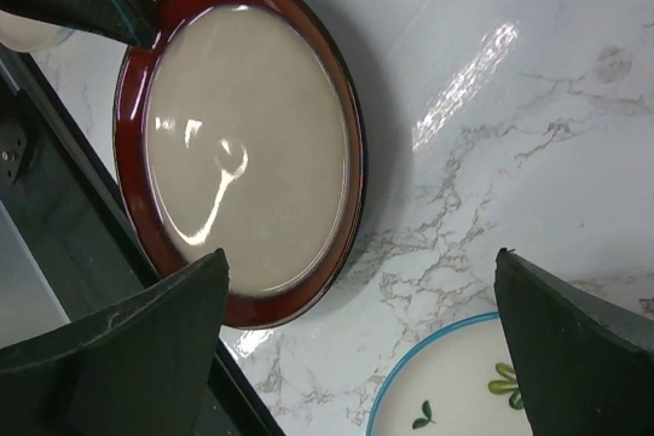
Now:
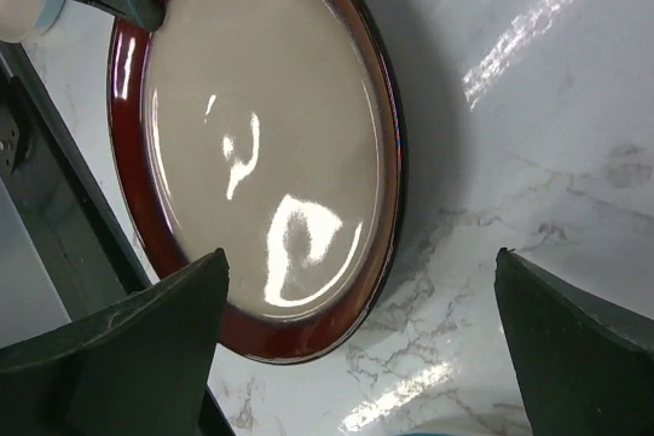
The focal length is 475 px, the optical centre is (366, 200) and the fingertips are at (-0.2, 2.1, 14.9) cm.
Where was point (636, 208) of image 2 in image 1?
[622, 96]
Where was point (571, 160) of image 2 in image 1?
[569, 69]
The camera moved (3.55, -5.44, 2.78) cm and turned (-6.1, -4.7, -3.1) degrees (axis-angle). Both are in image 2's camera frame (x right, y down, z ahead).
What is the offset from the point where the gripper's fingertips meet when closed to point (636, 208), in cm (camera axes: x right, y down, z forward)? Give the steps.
In image 1: (622, 96)
Lens distortion: small
Without the rotation = (622, 96) rotated by (6.1, 4.7, 3.1) degrees = (691, 51)
Disparity in y = 51 - 208 = -157 px
Pixels from centre = 51 - 200 = -149 px
Depth = (focal length * move down - pixels from centre * move ahead) / disparity = (475 * (-5.44) - (-149) * 2.78) / (-157) = (-2584 - (-414.22)) / (-157) = -2169.78 / (-157) = 13.8 cm
Right of the camera = (x - centre x) * depth / focal length = (636 - 366) * 13.8 / 475 = 7.8 cm
Down from the camera = (y - centre y) * depth / focal length = (208 - 200) * 13.8 / 475 = 0.2 cm
Offset = (right, down, depth) - fingertips = (7.8, 0.2, 13.8) - (-0.2, 2.1, 14.9) = (8.0, -1.9, -1.1) cm
Would the fingertips close on that exact spot? no
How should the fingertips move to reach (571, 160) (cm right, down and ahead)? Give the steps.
In image 1: (569, 69)
Lens distortion: small
Without the rotation = (569, 69) rotated by (6.1, 4.7, 3.1) degrees = (634, 19)
Disparity in y = 19 - 160 = -141 px
Pixels from centre = 19 - 200 = -181 px
Depth = (focal length * move down - pixels from centre * move ahead) / disparity = (475 * (-5.44) - (-181) * 2.78) / (-141) = (-2584 - (-503.18)) / (-141) = -2080.82 / (-141) = 14.8 cm
Right of the camera = (x - centre x) * depth / focal length = (571 - 366) * 14.8 / 475 = 6.4 cm
Down from the camera = (y - centre y) * depth / focal length = (160 - 200) * 14.8 / 475 = -1.2 cm
Offset = (right, down, depth) - fingertips = (6.4, -1.2, 14.8) - (-0.2, 2.1, 14.9) = (6.6, -3.3, -0.1) cm
Would the fingertips close on that exact spot? no
